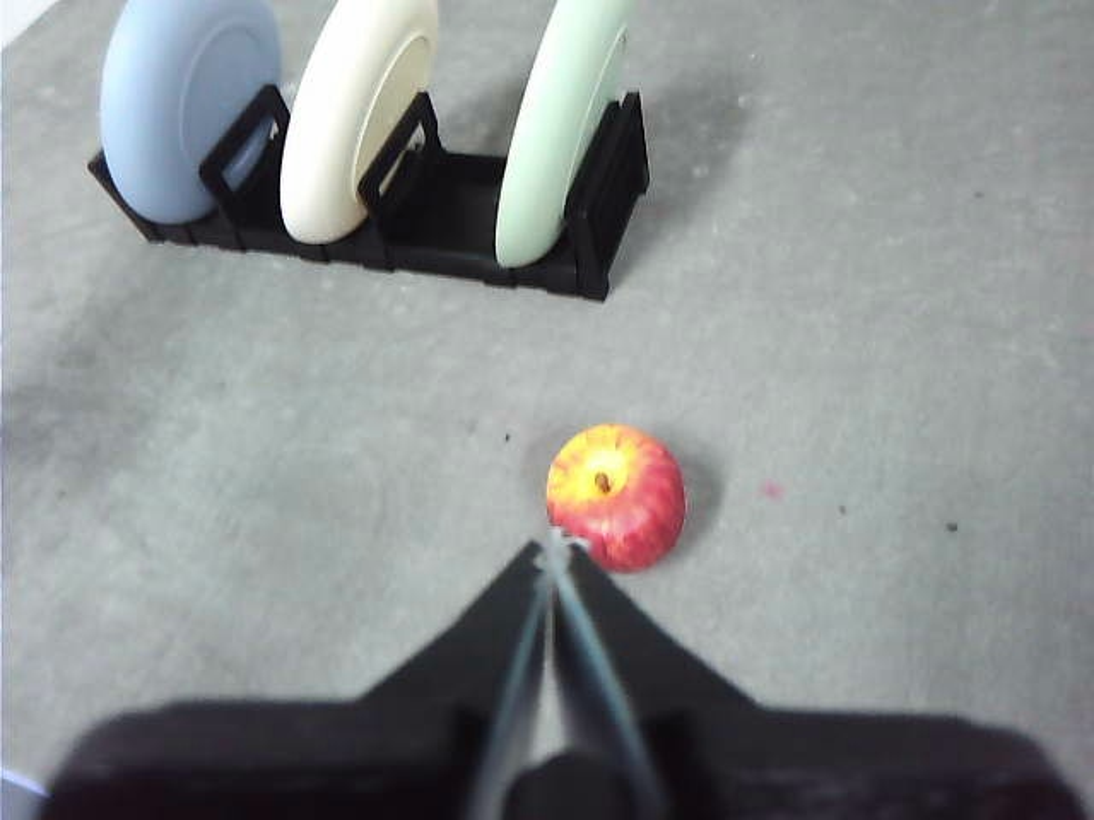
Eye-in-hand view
- Please work out how wide the red apple is. [millimeters]
- around 73 mm
- Tell me which of the red apple and the yellow plate sits nearer to the lens.
- the red apple
- what is distance of the black plate rack to the camera
[millimeters]
- around 589 mm
